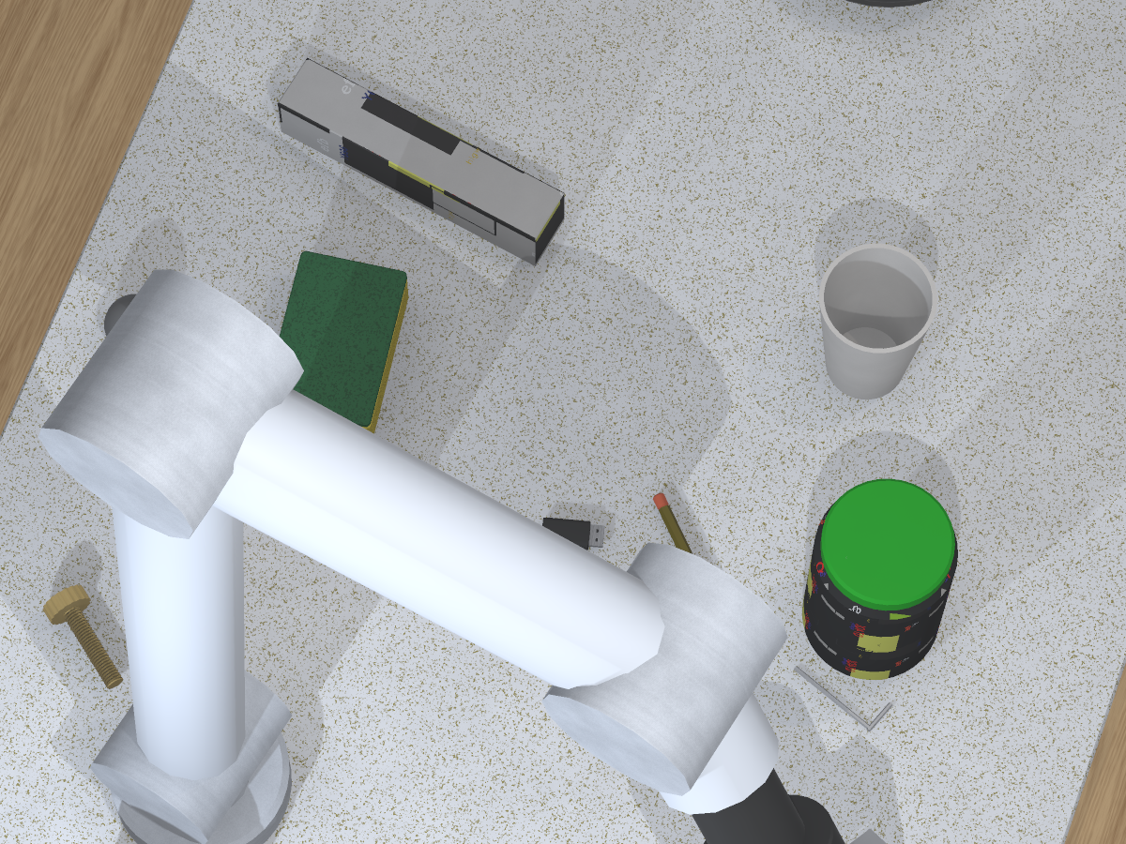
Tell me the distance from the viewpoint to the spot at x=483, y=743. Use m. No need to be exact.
Depth: 2.7 m.

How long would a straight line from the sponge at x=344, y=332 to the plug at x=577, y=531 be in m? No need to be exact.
About 0.2 m, straight-line.

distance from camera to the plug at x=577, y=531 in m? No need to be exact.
2.8 m, roughly.

